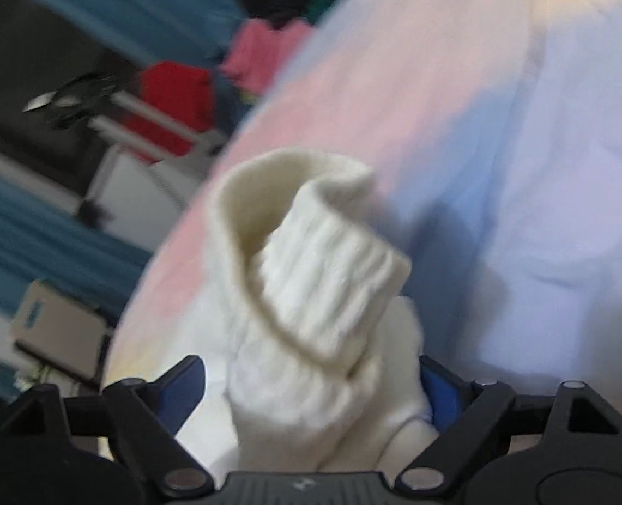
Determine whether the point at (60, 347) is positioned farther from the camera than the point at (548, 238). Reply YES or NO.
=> YES.
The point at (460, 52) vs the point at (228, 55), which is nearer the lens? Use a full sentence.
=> The point at (460, 52) and the point at (228, 55) differ in depth, and the closer of them is the point at (460, 52).
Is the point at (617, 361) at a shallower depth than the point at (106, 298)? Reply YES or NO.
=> YES.
